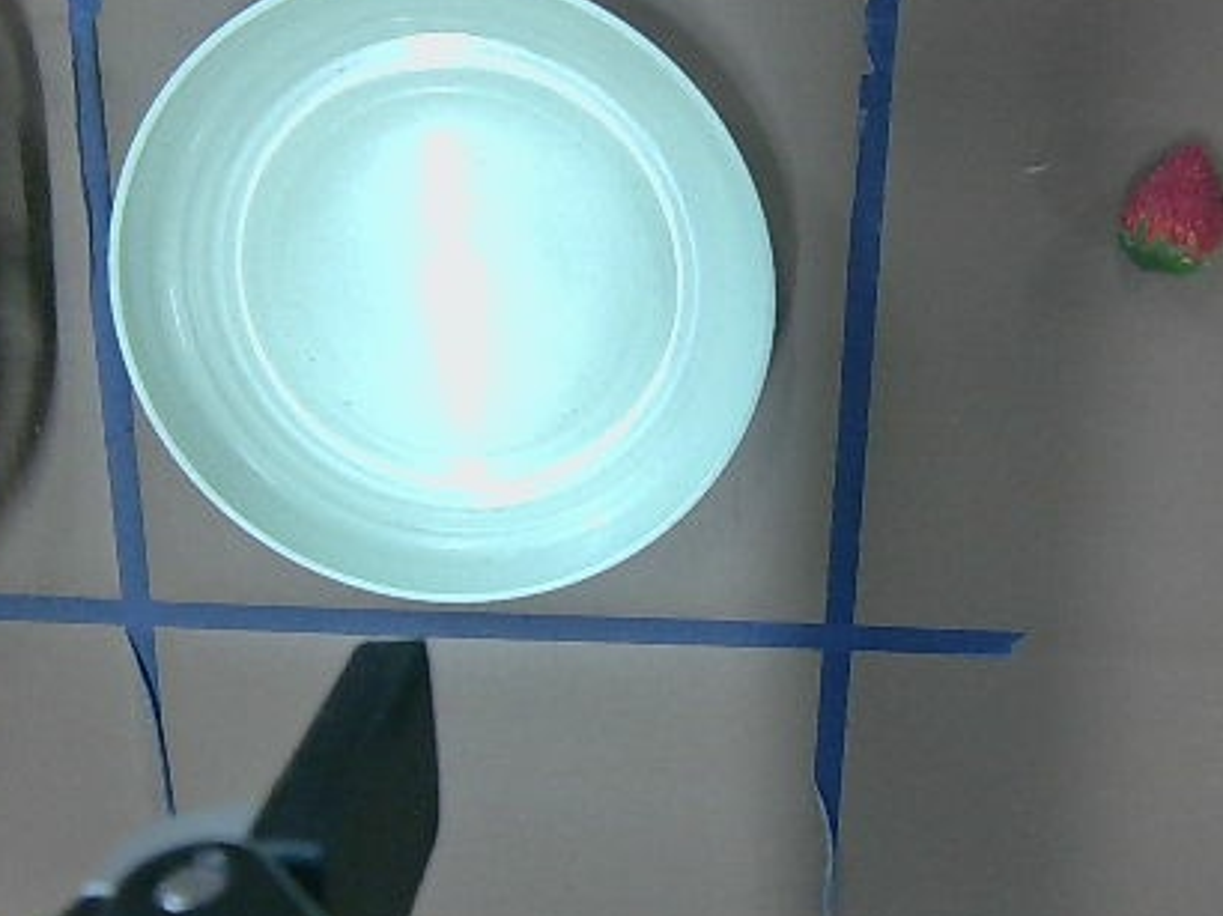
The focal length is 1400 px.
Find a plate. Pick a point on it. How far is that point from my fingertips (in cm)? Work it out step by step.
Where the fingertips would meet: at (848, 671), depth ≈ 15.9 cm
Plate: at (439, 278), depth ≈ 43.0 cm
Forward = object depth - fingertip depth = 43.0 - 15.9 = 27.1 cm
Right of the fingertips ≈ -10.6 cm
Down from the fingertips ≈ -5.5 cm
Straight-line distance = sqrt(forward^2 + right^2 + down^2) = sqrt(27.1^2 + (-10.6)^2 + (-5.5)^2) = 29.6 cm
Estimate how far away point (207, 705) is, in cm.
48.2
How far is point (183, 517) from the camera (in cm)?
46.1
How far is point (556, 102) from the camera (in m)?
0.412
